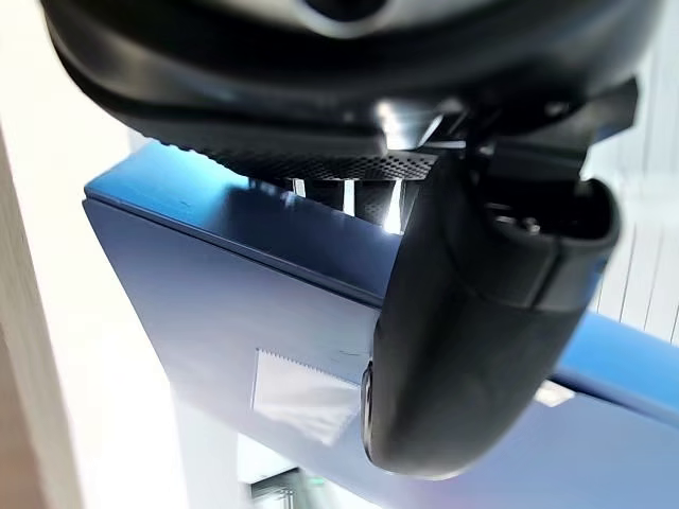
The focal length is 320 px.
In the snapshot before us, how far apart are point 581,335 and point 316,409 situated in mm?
120

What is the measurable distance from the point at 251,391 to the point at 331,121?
157 millimetres

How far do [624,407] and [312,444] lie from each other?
0.159 meters

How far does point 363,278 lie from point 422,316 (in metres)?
0.032

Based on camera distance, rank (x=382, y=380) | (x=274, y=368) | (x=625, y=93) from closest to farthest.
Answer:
(x=625, y=93) → (x=382, y=380) → (x=274, y=368)

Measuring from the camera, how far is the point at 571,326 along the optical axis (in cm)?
5.0

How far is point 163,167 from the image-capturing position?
93 mm

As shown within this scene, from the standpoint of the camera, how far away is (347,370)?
0.393ft

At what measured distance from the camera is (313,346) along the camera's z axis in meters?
0.117

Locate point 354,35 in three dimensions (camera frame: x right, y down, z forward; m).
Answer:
(0.000, -0.030, 0.041)

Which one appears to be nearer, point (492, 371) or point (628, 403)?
point (492, 371)

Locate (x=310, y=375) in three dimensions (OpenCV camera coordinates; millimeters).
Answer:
(-18, 46, 136)

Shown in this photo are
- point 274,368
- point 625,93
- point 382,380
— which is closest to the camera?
point 625,93

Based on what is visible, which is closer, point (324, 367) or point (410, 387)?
point (410, 387)

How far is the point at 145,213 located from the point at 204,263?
0.070ft

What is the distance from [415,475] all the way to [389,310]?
0.142 ft

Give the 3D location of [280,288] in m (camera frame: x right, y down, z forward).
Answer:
(-0.023, 0.006, 0.099)

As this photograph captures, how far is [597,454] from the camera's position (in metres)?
0.107

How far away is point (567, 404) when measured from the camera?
0.099 m

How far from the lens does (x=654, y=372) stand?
9.5 cm

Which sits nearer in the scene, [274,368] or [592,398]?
[592,398]

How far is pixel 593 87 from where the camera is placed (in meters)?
0.046

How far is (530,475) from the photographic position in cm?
13.1
